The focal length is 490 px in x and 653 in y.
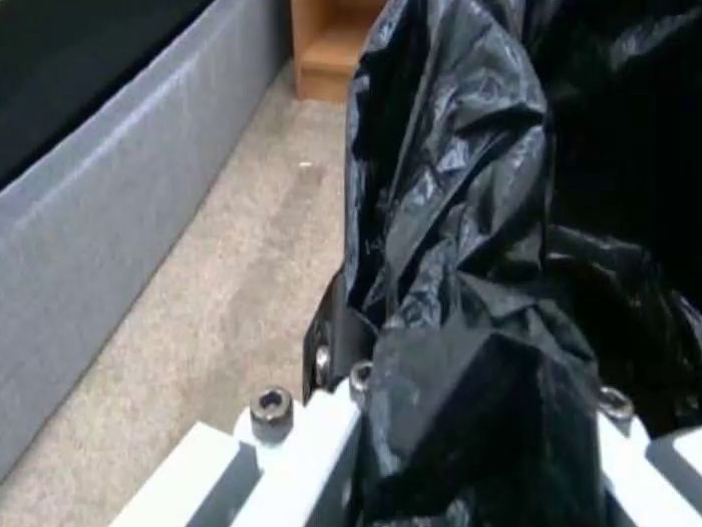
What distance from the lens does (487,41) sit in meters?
0.124

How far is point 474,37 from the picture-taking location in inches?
5.02

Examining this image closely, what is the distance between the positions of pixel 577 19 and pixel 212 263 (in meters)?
0.609

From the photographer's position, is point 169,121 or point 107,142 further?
point 169,121

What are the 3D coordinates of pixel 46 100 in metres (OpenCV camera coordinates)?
(-0.320, -0.129, 0.514)

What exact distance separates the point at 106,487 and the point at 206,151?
420 mm

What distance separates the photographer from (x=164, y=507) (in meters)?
0.073

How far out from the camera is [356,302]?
0.442 ft

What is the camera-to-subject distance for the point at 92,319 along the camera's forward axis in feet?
1.881

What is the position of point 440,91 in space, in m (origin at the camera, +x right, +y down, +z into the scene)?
(0.024, -0.034, 0.129)

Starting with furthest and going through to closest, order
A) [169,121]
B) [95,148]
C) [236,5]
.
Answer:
1. [236,5]
2. [169,121]
3. [95,148]

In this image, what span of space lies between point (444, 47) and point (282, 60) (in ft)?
3.234

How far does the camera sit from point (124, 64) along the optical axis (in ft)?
2.036

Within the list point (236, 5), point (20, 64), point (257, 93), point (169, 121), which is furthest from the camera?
point (257, 93)

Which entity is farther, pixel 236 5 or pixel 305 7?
pixel 305 7

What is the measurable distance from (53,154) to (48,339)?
0.483 ft

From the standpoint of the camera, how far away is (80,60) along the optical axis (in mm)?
549

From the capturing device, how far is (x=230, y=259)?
0.706 meters

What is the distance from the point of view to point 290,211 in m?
0.775

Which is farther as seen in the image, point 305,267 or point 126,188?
point 305,267

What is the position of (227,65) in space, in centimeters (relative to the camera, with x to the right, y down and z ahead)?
(-20.7, -25.1, 82.4)

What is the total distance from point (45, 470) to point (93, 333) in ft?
0.404

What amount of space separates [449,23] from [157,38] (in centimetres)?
64.7
